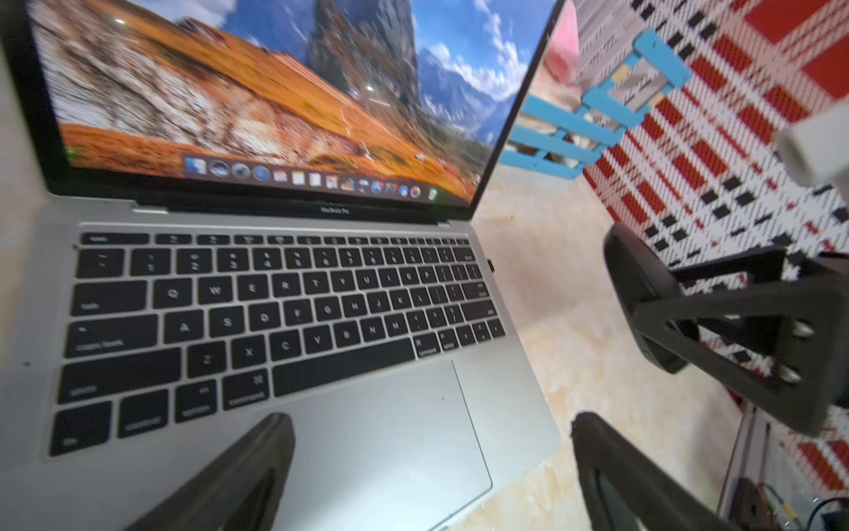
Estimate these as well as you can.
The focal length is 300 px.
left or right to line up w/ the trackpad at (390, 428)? It's left for the trackpad at (390, 428).
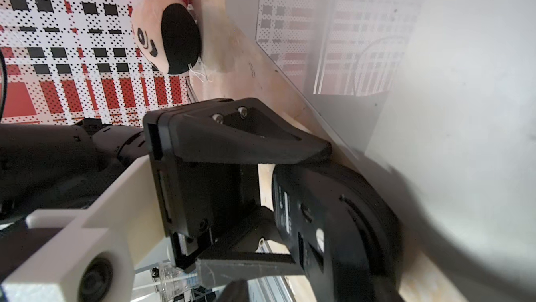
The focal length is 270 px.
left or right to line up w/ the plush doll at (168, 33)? It's left for the plush doll at (168, 33).
